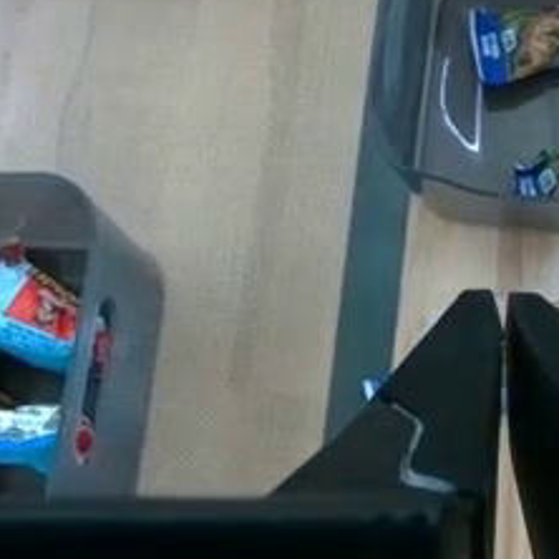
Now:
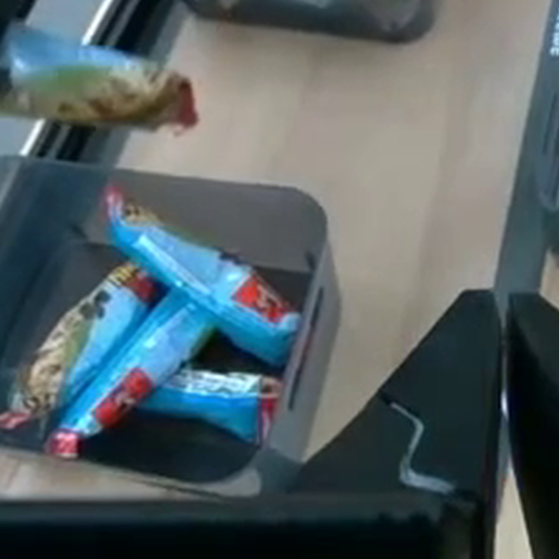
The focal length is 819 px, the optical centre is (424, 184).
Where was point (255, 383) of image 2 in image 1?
[52, 417]
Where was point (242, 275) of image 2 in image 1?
[18, 279]
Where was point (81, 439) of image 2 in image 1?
out of view
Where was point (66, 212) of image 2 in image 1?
out of view
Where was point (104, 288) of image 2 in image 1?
out of view
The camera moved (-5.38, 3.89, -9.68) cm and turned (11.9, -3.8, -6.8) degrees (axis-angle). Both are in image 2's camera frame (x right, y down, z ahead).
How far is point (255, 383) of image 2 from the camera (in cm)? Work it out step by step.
Same point in image 1: (52, 417)
Lens distortion: small
With the camera's turn undone = (52, 417) rotated by (-11.9, 3.8, 6.8) degrees = (53, 558)
Shift in x = 53 - 255 = -202 px
Pixels from centre = 53 - 424 = -371 px
Depth = (focal length * move right - pixels from centre * move ahead) / shift = (819 * (-5.38) - (-371) * (-9.68)) / (-202) = (-4406.22 - 3591.28) / (-202) = -7997.5 / (-202) = 39.6 cm
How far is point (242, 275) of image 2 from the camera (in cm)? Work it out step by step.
Same point in image 1: (18, 279)
Lens distortion: small
With the camera's turn undone = (18, 279) rotated by (-11.9, 3.8, 6.8) degrees = (50, 405)
Shift in x = 50 - 242 = -192 px
Pixels from centre = 50 - 424 = -374 px
Depth = (focal length * move right - pixels from centre * move ahead) / shift = (819 * (-5.38) - (-374) * (-9.68)) / (-192) = (-4406.22 - 3620.32) / (-192) = -8026.54 / (-192) = 41.8 cm
